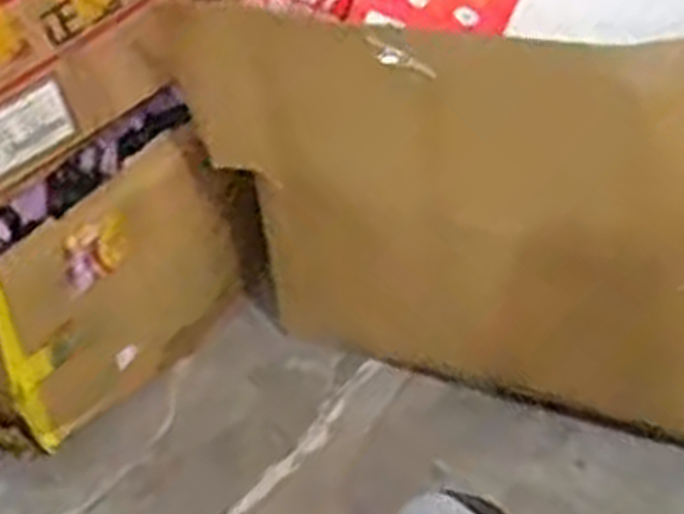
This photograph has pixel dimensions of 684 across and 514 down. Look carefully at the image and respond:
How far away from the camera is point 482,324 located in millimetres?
1698

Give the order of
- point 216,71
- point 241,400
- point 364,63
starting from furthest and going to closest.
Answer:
1. point 241,400
2. point 216,71
3. point 364,63

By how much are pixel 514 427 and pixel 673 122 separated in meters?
0.57

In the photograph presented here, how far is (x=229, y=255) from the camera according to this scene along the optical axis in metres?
2.13

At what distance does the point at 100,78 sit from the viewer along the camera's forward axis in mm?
1696

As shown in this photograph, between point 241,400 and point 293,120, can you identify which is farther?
point 241,400

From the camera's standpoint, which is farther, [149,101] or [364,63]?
[149,101]

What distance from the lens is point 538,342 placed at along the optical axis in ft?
5.49

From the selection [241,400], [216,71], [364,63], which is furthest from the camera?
[241,400]

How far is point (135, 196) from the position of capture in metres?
1.90

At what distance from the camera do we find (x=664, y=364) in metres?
1.64

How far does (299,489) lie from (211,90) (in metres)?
0.57

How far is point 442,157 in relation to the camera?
154.3 centimetres

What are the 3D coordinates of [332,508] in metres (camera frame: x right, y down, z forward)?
(-0.012, 0.345, 1.731)

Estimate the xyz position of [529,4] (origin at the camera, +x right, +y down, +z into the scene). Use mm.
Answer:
(304, -409, 1997)

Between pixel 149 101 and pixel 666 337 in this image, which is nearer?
pixel 666 337

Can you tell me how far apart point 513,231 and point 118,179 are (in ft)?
1.95

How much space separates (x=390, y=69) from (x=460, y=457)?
587mm

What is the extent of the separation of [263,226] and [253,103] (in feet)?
1.16

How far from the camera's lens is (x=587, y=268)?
5.137 feet

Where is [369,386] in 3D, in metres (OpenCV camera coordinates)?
(0.041, 0.191, 1.843)

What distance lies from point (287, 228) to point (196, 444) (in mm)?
364

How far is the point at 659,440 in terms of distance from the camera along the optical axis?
5.613 feet
